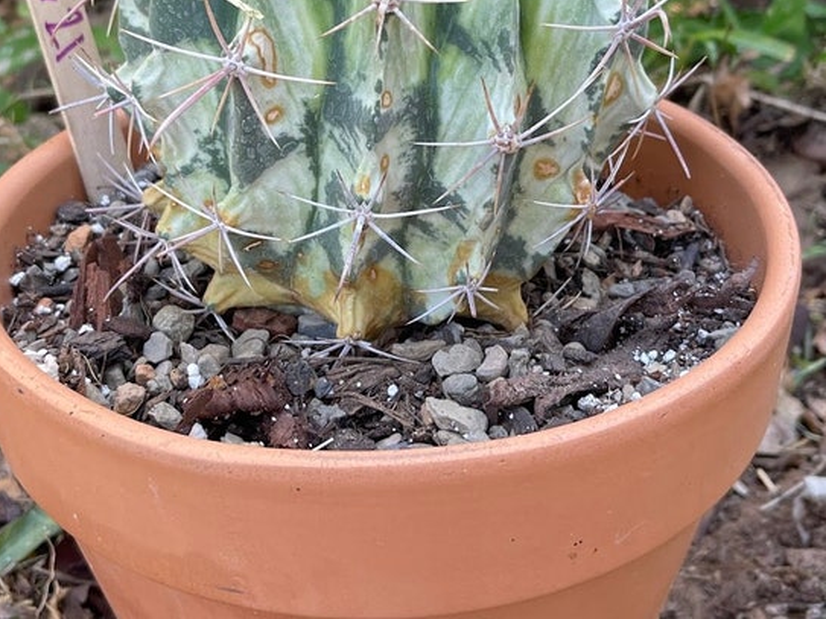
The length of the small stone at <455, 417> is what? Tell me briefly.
Best guess, 12 mm.
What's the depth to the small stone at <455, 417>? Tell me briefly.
345 mm.
